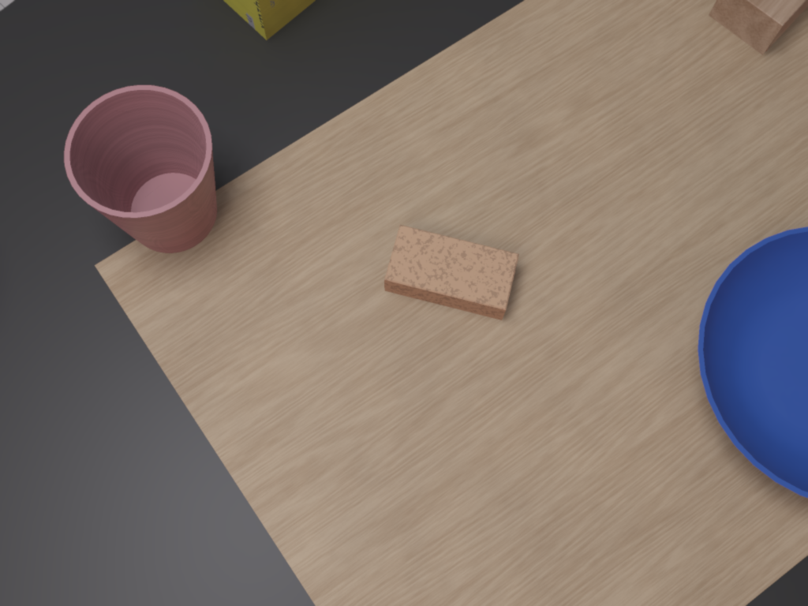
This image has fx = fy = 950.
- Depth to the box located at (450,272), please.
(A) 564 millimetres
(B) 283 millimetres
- (A)
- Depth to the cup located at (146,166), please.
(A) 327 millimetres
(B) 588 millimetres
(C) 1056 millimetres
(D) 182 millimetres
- (B)
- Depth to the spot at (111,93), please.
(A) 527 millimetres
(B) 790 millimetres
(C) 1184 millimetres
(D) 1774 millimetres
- (A)
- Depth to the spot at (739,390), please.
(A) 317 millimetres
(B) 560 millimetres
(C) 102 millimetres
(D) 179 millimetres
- (B)
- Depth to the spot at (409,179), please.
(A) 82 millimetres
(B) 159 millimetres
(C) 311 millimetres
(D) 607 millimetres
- (D)
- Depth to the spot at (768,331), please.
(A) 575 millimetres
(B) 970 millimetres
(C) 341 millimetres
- (A)
